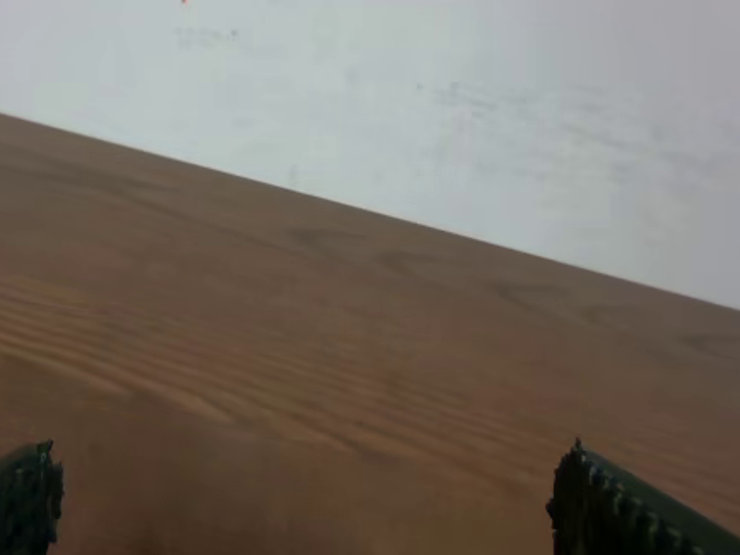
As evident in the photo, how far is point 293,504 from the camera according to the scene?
0.279 m

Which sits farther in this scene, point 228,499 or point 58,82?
point 58,82

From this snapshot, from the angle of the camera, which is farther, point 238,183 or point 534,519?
point 238,183

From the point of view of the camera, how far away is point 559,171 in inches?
23.68

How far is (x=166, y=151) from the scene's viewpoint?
59.3 cm

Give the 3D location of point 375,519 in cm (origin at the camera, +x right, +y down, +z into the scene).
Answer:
(0.2, 12.5, 28.7)

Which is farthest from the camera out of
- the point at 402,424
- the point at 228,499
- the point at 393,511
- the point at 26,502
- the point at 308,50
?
the point at 308,50

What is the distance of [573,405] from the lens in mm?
424

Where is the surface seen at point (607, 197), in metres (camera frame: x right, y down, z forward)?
(0.249, -0.085, 0.616)

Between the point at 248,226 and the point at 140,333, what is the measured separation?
0.625 ft

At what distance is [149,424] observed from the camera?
293mm

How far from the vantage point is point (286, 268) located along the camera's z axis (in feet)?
1.543

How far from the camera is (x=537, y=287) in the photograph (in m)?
0.578

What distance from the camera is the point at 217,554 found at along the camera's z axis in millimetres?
246

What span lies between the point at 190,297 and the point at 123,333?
2.47 inches

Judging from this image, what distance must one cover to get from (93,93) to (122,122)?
0.041 meters

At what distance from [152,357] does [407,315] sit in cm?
21.0

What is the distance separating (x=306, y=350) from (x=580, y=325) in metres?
0.280

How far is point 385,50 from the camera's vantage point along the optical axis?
543mm

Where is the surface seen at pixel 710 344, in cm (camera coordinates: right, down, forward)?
(33.2, 6.6, 57.9)

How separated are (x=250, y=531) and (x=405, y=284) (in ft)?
0.946

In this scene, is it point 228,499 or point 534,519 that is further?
point 534,519

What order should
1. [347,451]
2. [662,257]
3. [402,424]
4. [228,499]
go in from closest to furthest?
[228,499] → [347,451] → [402,424] → [662,257]
